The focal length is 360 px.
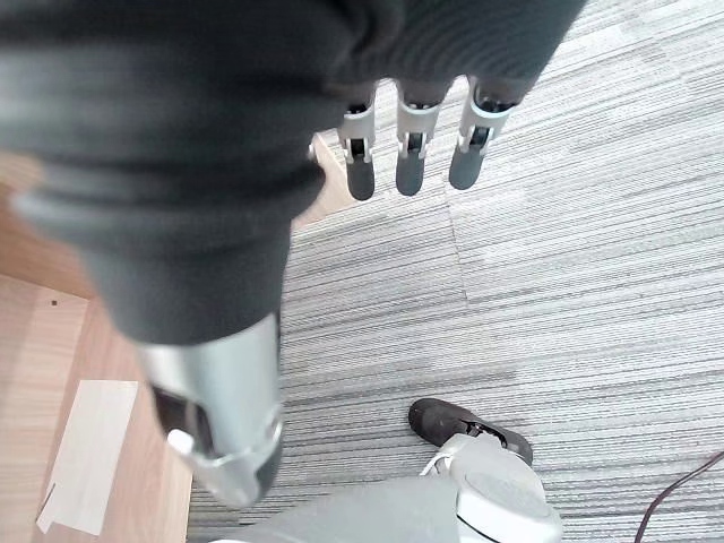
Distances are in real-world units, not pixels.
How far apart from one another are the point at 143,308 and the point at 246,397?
0.029 metres

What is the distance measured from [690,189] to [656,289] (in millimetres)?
167

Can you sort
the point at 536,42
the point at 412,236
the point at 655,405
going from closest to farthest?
1. the point at 536,42
2. the point at 655,405
3. the point at 412,236

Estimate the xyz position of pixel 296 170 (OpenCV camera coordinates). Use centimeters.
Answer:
(-0.9, -2.1, 6.4)

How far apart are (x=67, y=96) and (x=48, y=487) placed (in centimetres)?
73.2

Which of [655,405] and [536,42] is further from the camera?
[655,405]

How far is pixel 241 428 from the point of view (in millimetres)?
80

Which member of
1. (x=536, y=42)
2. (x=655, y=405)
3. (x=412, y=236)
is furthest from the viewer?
(x=412, y=236)

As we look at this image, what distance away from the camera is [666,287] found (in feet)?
1.597

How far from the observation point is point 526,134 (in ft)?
2.136

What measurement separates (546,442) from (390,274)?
334 mm

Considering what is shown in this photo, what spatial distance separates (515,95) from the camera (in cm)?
10.4

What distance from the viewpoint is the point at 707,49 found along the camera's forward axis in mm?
586

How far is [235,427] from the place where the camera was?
0.259 feet

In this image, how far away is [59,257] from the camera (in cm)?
52.0

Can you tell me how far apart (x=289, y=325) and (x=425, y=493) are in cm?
47.3

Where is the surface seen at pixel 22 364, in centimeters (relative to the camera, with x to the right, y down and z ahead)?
(-49.0, 11.6, 54.4)

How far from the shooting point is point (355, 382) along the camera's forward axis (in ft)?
1.907

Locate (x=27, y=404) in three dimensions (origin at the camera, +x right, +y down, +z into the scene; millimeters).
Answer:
(-481, 176, 543)

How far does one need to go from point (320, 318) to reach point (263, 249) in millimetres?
585

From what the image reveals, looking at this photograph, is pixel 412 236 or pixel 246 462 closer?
pixel 246 462

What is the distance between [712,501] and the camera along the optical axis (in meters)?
0.402

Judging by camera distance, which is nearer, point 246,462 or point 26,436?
point 246,462
